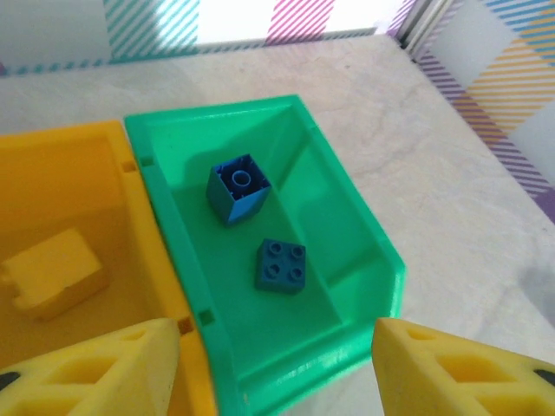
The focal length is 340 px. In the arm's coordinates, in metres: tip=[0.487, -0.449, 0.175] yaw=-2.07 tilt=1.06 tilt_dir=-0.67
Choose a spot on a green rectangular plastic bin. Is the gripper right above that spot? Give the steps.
Green rectangular plastic bin: at (351, 234)
Spot straight below the gripper: (228, 373)
Error right in the image ≈ 0.076 m
Error up in the image ≈ 0.085 m
Image right, in the arm's axes = (cos(yaw), sin(yaw)) = (cos(-2.07), sin(-2.07)) = (-0.479, -0.878)
Image up, in the arm's axes = (-sin(yaw), cos(yaw)) = (0.878, -0.479)
Move = error right × image right + error up × image up = 0.076 × (-0.479, -0.878) + 0.085 × (0.878, -0.479) = (0.038, -0.107) m
Goal = tip + move = (0.487, -0.449) + (0.038, -0.107) = (0.525, -0.556) m
Length of the move = √(0.038² + (-0.107)²) = 0.114 m
Lined up (within 0.02 m)? 0.114 ≥ 0.02, so no
